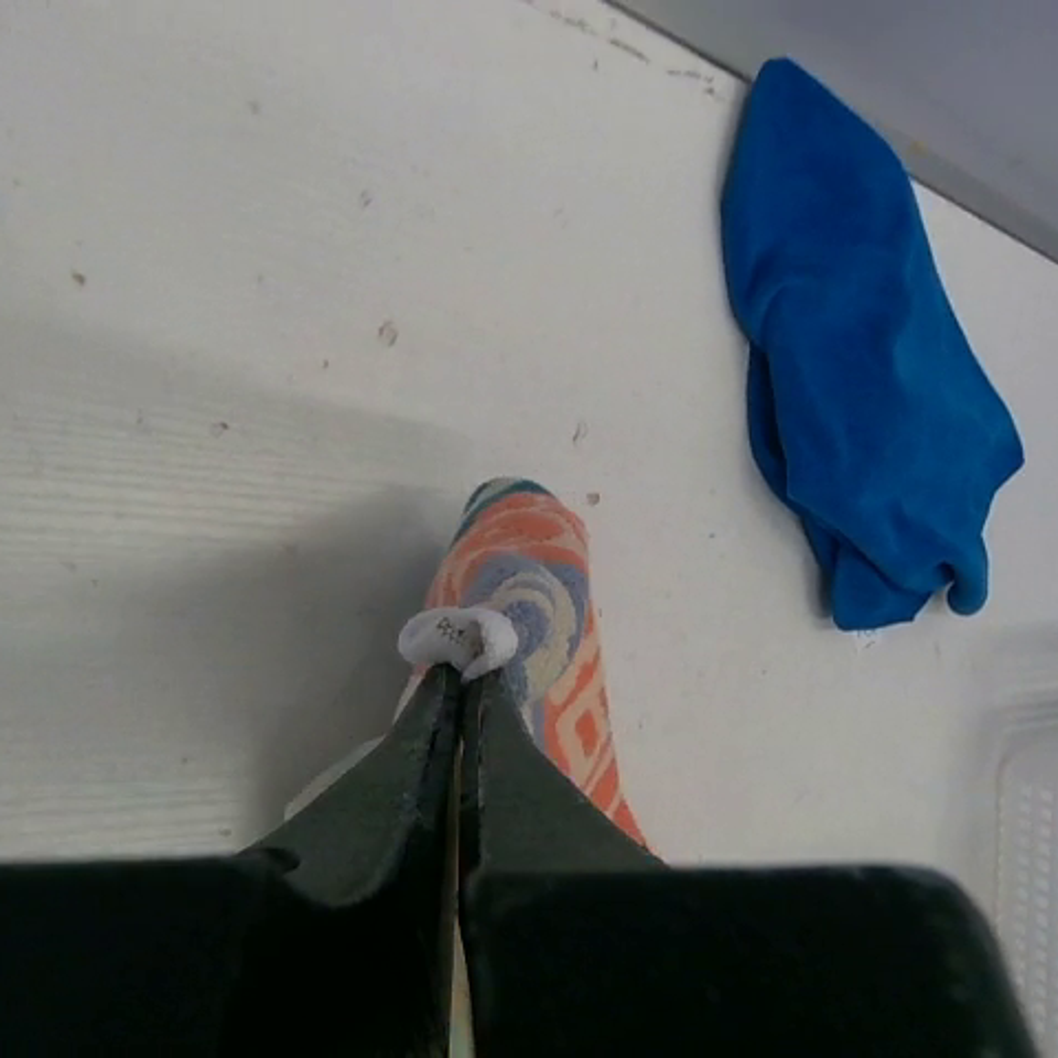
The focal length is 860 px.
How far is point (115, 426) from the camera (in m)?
0.25
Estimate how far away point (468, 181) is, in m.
0.32
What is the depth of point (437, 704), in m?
0.12
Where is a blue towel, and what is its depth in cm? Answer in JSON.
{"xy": [884, 435], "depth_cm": 39.7}
